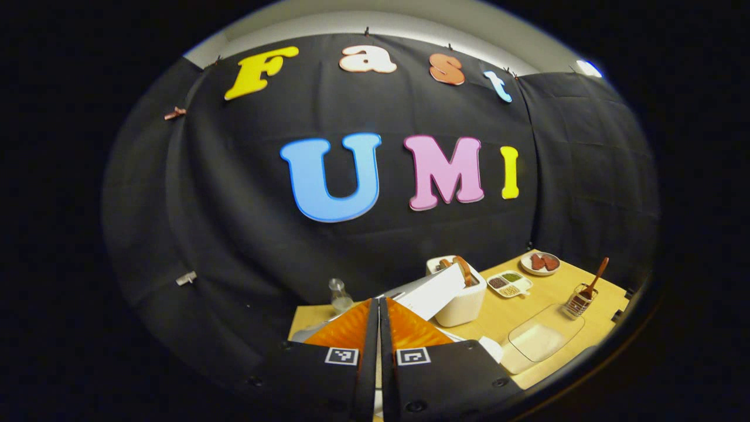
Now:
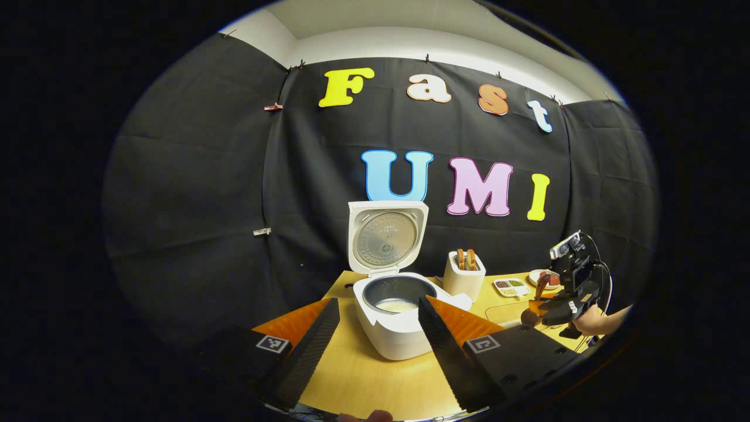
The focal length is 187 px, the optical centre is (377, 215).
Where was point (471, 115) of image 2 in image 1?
[423, 86]
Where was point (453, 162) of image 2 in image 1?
[409, 142]
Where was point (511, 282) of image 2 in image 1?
[506, 277]
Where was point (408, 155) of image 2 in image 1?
[346, 140]
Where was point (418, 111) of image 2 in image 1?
[356, 85]
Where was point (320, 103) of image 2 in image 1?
[226, 95]
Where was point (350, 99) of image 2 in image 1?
[264, 83]
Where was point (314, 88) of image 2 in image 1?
[223, 80]
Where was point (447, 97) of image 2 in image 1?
[392, 67]
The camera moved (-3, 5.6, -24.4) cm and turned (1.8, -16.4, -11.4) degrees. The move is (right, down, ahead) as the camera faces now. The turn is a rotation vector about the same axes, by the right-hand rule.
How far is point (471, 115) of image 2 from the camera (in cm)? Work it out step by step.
Match in image 1: (423, 86)
Lens distortion: too large to triangulate
Estimated depth ≈ 75.2 cm
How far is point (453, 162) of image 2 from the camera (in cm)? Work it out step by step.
Match in image 1: (409, 142)
Lens distortion: too large to triangulate
Estimated depth ≈ 79.9 cm
